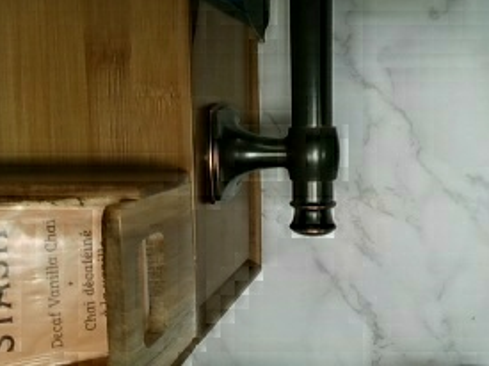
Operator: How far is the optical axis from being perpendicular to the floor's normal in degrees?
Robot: 73
